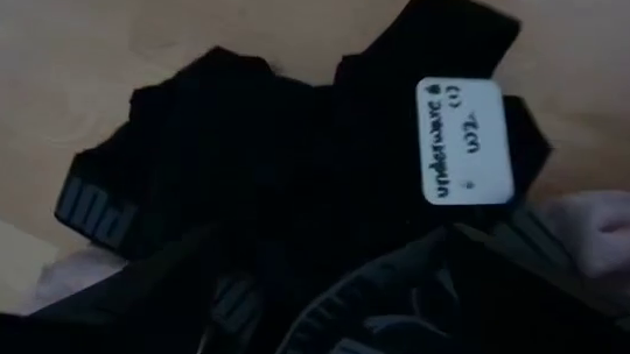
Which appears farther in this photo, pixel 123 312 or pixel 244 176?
pixel 244 176

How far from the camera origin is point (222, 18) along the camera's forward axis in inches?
7.57

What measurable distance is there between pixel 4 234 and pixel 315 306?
21.4 centimetres

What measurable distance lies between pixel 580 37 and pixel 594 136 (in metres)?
0.04

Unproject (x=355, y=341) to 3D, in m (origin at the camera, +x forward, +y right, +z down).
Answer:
(0.163, 0.017, 0.071)

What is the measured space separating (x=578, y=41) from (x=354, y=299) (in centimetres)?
14.9

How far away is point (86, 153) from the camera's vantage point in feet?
0.63

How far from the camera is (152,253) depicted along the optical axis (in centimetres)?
16.6

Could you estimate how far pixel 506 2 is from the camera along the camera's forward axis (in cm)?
17.2

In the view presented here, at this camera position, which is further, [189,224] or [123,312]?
[189,224]

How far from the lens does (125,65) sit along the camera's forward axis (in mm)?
204

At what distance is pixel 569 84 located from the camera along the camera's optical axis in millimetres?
171

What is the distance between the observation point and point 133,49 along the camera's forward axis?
0.20m

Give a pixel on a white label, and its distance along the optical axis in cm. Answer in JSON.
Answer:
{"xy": [463, 142], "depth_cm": 14.4}

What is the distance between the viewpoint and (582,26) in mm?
168

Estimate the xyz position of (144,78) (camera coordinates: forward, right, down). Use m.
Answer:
(0.203, -0.095, -0.054)

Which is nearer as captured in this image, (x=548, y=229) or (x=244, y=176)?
(x=548, y=229)

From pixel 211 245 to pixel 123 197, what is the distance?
0.12m
